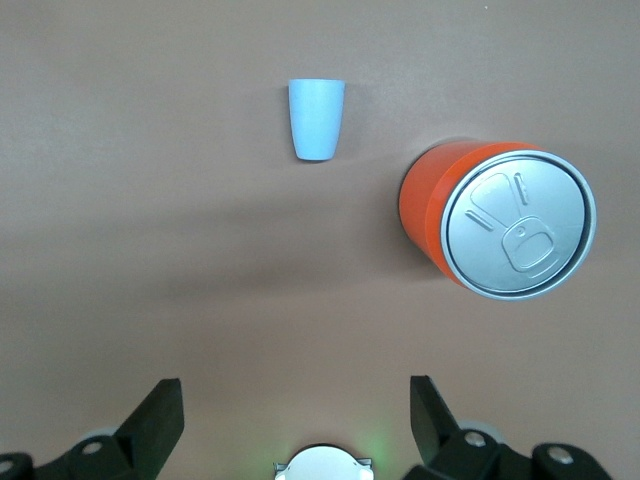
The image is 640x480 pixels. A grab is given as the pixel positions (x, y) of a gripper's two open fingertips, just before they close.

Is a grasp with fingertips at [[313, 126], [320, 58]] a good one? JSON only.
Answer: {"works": false, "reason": "slips"}

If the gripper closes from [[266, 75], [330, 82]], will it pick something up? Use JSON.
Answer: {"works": false, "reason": "finger_hits_object"}

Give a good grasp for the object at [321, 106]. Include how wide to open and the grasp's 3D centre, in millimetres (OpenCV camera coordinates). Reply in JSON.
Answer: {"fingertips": [[285, 119], [346, 118]], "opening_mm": 87, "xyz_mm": [-9, -173, 545]}

